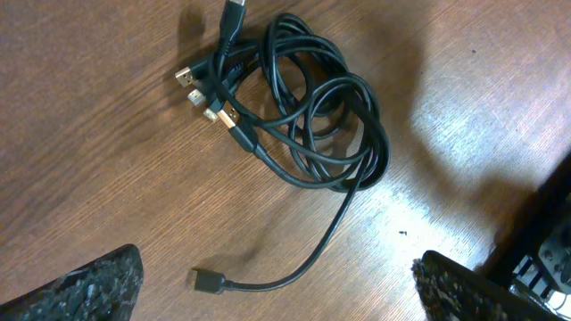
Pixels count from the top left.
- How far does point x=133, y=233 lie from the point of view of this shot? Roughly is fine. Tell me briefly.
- Estimated at 22 cm.
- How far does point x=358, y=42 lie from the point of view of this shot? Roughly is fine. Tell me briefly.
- Estimated at 27 cm.
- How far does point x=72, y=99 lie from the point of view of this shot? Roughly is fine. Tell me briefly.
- Estimated at 21 cm.
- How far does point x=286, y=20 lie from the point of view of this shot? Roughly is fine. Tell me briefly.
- Estimated at 23 cm.
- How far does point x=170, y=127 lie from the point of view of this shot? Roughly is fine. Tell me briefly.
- Estimated at 23 cm.
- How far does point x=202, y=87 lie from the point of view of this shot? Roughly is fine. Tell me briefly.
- Estimated at 22 cm.
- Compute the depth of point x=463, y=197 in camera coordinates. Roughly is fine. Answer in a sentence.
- It's about 30 cm away.
